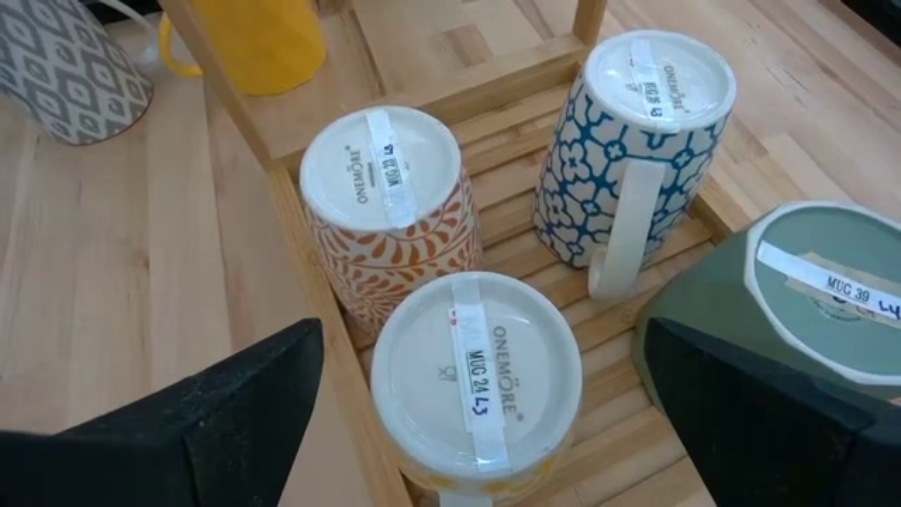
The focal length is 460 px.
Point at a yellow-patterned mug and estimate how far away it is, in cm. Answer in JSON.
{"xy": [476, 369], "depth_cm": 13.8}
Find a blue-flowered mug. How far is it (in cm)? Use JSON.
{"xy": [641, 127], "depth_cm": 18.6}
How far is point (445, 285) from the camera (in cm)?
15.2
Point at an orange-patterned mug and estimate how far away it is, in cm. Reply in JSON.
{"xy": [383, 183], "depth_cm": 17.7}
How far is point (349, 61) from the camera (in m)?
0.37
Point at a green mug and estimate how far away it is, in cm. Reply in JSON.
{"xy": [815, 317], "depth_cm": 15.3}
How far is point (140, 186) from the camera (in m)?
0.32
